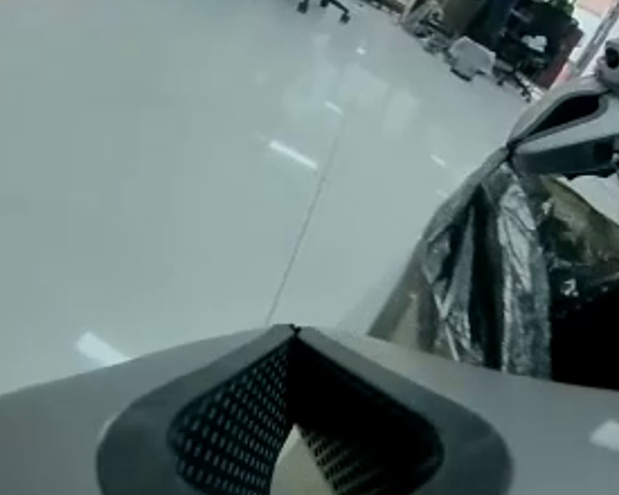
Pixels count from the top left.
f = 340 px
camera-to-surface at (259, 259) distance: 49.6 centimetres.
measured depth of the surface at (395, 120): 108.4 centimetres.
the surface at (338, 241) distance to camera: 58.7 centimetres.
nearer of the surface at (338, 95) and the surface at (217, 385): The surface at (217, 385).
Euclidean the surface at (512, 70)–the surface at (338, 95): 337.1 centimetres.
